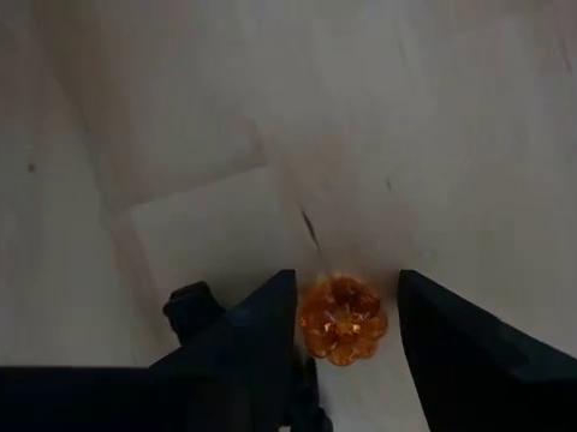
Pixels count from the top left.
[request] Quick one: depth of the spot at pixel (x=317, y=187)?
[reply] About 9.9 cm from the camera.
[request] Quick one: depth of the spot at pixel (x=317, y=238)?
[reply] About 10.1 cm from the camera.
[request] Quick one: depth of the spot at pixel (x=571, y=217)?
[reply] About 9.8 cm from the camera.
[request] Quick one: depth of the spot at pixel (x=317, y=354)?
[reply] About 9.9 cm from the camera.
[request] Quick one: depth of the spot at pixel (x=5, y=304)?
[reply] About 10.6 cm from the camera.
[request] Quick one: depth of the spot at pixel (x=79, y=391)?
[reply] About 3.7 cm from the camera.
